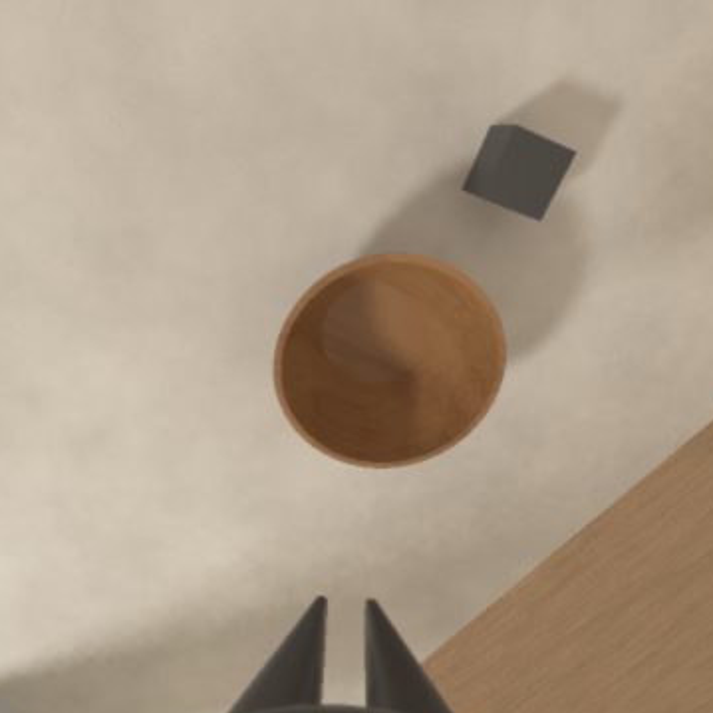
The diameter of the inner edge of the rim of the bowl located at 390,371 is 78 millimeters.
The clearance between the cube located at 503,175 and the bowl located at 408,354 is 27 millimeters.
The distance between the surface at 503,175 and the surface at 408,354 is 80 millimeters.
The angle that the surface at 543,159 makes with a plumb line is 90°.
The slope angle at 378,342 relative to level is 0°.
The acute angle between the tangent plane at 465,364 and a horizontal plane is 66°.
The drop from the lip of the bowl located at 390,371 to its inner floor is 38 millimeters.
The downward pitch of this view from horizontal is 66°.
